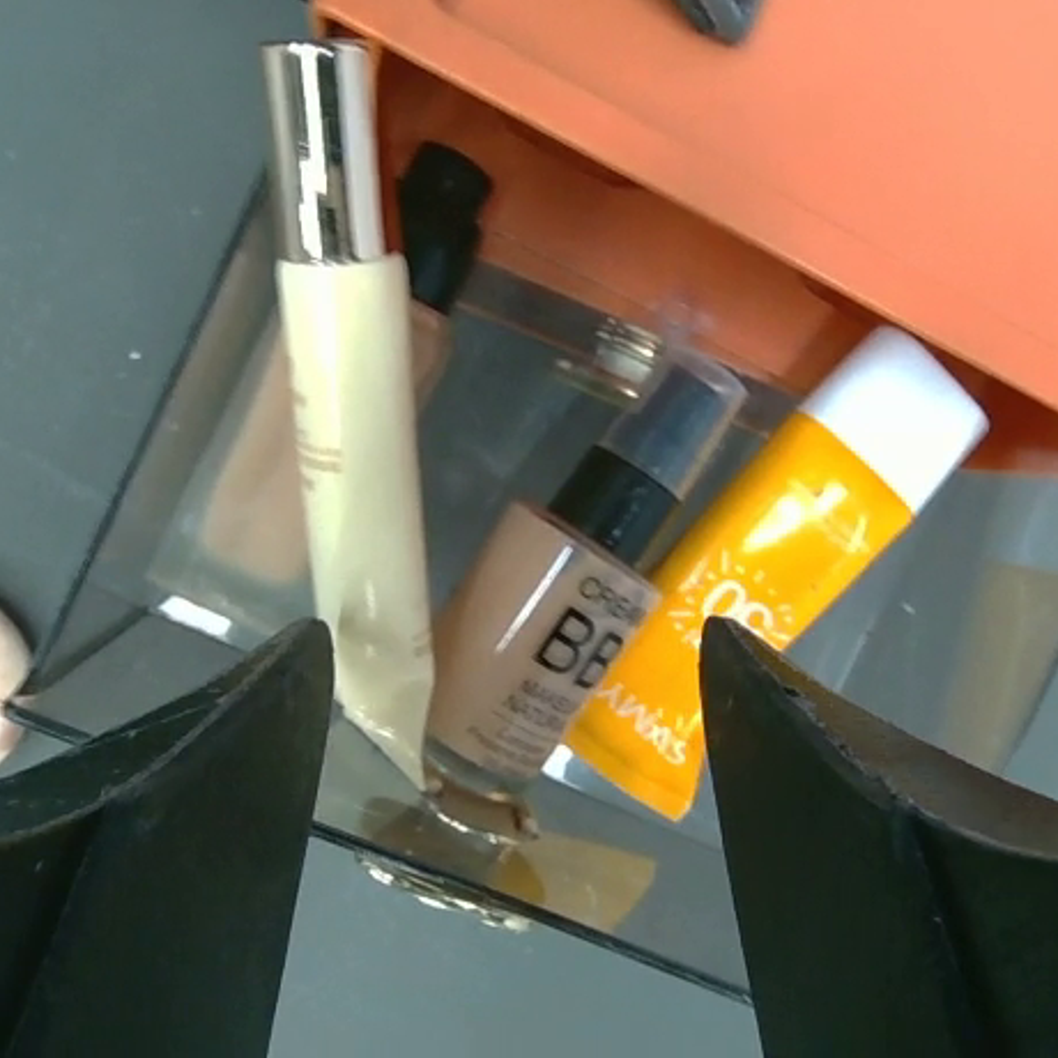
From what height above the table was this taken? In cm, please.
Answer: 28.0
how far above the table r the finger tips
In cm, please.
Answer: 13.3
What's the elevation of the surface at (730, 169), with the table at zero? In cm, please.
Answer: 14.6
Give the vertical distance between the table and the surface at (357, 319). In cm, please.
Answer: 14.2
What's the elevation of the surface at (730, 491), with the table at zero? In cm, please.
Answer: 9.0
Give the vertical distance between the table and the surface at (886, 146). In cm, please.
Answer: 14.5
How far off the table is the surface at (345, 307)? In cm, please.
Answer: 14.3
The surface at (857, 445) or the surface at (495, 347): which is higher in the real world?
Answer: surface at (857, 445)
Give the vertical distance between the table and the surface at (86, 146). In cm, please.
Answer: 0.0
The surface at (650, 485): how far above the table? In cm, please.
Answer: 10.5
